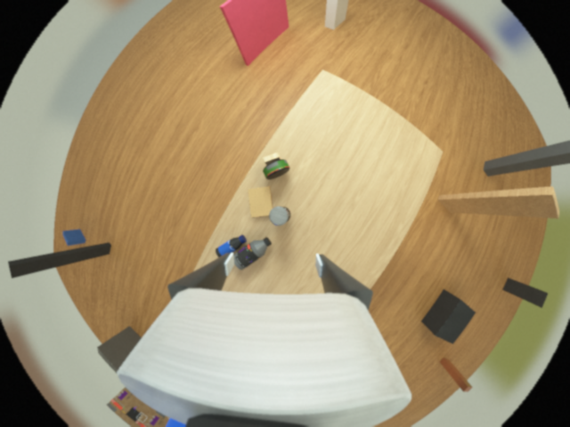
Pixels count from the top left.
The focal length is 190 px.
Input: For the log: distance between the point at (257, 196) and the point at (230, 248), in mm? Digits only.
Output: 204
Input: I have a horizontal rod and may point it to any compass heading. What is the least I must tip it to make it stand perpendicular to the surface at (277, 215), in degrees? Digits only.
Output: 90
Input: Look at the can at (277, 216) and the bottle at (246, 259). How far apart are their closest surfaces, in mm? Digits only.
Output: 65
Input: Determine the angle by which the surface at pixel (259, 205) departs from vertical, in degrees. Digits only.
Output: 90
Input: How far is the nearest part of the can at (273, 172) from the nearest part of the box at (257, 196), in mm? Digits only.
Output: 23
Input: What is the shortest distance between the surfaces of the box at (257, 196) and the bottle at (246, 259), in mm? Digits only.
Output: 71
